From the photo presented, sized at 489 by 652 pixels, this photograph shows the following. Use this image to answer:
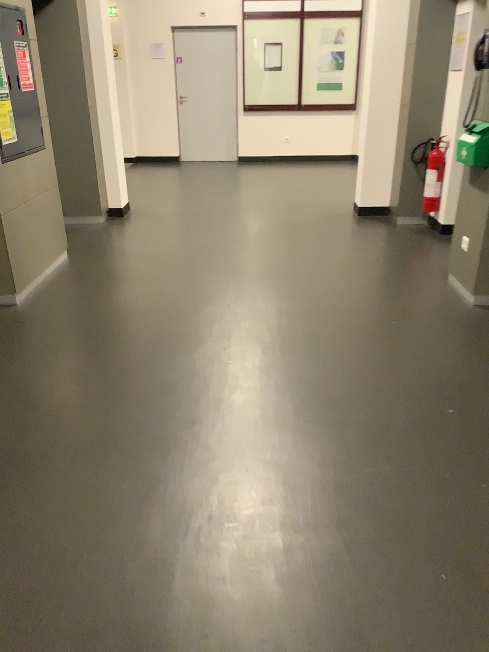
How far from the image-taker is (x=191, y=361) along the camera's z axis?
2838 millimetres

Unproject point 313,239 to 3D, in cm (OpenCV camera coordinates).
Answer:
(63, -72, 489)

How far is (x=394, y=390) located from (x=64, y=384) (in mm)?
1599

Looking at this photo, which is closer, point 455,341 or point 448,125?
point 455,341

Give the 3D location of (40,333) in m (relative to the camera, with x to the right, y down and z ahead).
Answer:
(-1.18, 0.09, 3.15)

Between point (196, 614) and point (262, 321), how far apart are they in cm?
197

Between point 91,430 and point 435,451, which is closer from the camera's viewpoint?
point 435,451

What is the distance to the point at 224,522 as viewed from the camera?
182 centimetres

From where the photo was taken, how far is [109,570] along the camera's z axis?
164cm

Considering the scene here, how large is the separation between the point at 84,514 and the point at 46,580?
0.28 meters

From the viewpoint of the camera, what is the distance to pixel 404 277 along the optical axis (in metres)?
3.99

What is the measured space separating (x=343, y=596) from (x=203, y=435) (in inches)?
35.3

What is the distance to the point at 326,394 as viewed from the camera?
254 cm

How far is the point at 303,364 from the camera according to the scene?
281 cm

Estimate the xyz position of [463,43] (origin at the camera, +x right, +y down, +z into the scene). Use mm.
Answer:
(1747, -2188, 4285)

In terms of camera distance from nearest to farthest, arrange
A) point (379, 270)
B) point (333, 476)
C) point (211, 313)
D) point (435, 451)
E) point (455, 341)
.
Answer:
1. point (333, 476)
2. point (435, 451)
3. point (455, 341)
4. point (211, 313)
5. point (379, 270)

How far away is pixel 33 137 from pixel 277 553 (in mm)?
3095

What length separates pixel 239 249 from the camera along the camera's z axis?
4.61 m

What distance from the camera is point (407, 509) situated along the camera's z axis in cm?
187

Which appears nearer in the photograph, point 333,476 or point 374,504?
point 374,504

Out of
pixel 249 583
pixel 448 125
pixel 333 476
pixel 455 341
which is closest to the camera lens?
pixel 249 583

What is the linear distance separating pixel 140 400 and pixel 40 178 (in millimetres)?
1975

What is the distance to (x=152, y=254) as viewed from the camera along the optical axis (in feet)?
14.7
